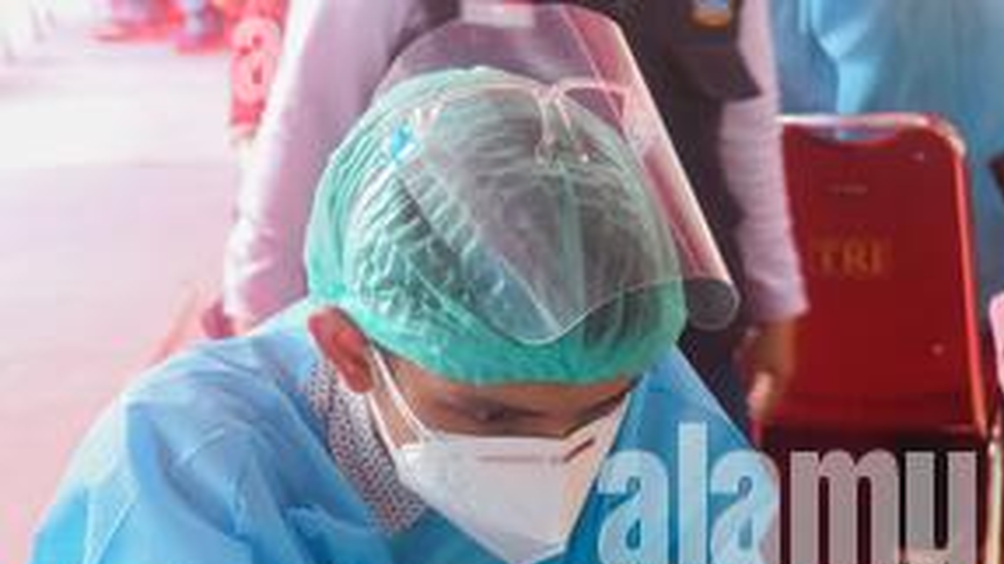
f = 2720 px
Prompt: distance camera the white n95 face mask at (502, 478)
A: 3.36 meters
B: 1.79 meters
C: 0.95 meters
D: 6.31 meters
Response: B

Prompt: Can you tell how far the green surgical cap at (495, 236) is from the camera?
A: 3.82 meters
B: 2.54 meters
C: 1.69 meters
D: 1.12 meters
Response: C

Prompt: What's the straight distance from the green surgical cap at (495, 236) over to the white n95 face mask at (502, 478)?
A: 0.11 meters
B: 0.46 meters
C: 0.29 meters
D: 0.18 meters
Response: D

